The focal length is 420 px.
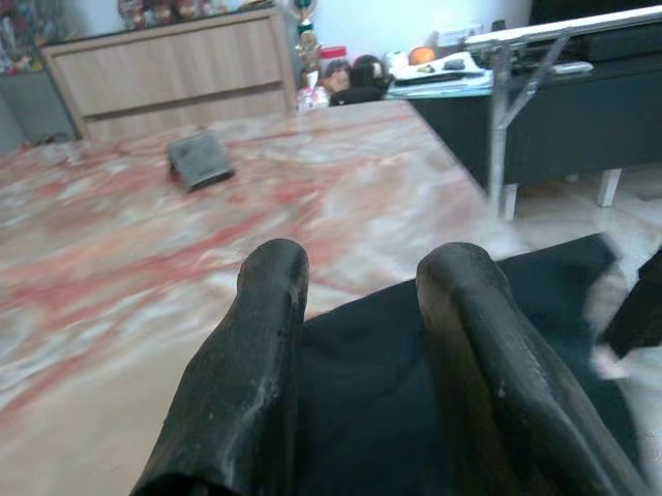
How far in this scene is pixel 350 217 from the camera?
36.2 centimetres

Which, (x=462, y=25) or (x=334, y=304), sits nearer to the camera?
(x=334, y=304)

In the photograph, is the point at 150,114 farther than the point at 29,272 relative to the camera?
Yes

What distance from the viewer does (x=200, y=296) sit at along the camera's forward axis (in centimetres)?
29.2

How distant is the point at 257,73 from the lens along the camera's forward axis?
1.01 meters

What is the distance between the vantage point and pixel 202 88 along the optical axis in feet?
3.32

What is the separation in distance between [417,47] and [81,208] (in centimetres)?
139.4

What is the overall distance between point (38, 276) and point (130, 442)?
218 mm

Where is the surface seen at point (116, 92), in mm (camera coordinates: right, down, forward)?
(-534, -386, 992)

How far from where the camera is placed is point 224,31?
3.124ft

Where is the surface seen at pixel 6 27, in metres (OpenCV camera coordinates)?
(-0.937, -0.637, 1.163)

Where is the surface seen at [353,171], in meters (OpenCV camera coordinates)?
(0.019, -0.087, 0.452)

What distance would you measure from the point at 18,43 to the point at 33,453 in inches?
56.62

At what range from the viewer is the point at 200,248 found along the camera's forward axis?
349 mm

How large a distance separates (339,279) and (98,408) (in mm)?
161

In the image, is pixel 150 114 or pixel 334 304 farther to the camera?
pixel 150 114

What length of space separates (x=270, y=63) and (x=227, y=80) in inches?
4.50

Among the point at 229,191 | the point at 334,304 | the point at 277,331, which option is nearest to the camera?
the point at 277,331

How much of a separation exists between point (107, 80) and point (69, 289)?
0.86m

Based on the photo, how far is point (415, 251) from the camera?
307mm

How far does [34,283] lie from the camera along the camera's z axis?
0.33m

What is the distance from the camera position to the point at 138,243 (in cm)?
37.0

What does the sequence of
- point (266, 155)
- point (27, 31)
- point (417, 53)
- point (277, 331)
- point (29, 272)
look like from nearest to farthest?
point (277, 331) → point (29, 272) → point (266, 155) → point (27, 31) → point (417, 53)
